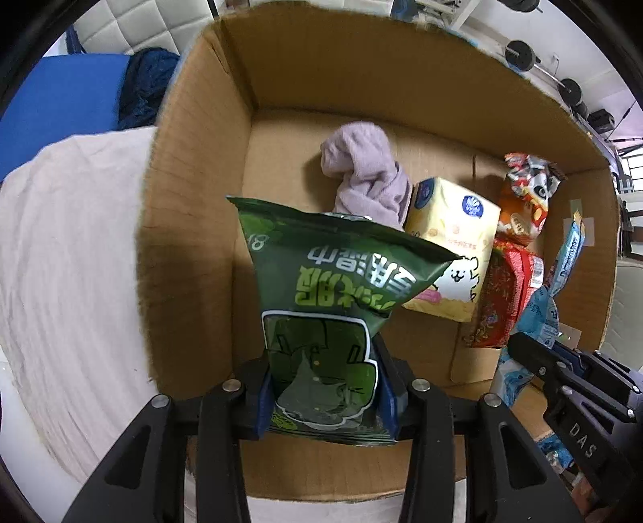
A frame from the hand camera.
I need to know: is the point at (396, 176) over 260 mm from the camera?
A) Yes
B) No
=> B)
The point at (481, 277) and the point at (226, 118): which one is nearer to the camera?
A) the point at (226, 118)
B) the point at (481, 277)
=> A)
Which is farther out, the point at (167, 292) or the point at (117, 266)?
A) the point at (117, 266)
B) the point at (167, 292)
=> A)
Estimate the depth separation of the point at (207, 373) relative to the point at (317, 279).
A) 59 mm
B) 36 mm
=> A)
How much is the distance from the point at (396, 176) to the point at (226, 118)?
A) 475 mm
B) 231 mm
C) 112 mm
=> C)
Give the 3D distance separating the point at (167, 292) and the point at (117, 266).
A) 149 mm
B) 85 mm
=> A)
